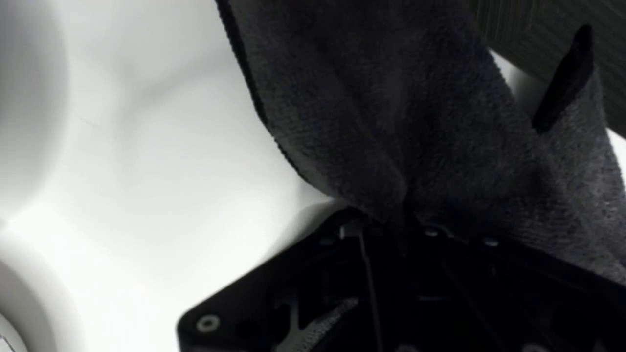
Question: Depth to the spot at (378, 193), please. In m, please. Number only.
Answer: 0.144

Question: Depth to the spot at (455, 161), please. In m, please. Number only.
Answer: 0.149

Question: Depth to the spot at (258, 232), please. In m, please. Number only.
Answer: 0.183

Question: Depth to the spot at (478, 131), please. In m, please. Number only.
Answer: 0.147

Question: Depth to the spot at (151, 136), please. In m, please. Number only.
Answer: 0.174

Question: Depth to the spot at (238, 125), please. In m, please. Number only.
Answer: 0.173

